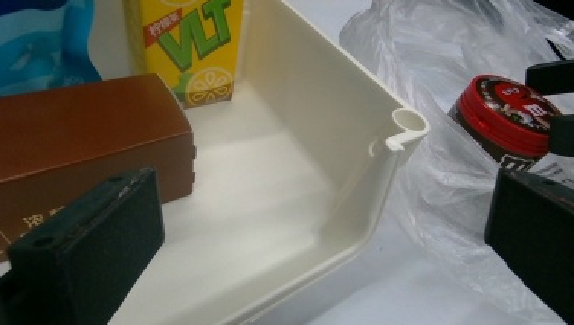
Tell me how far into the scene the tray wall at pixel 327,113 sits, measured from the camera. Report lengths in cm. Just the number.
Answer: 20.9
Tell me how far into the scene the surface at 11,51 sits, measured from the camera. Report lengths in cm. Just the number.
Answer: 14.2
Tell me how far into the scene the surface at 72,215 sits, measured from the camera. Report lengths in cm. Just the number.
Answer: 6.4
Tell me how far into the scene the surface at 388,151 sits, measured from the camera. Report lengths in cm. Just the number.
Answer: 14.1
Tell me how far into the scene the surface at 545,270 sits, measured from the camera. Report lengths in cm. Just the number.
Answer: 7.1
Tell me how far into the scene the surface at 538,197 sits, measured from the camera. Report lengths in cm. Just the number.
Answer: 7.2
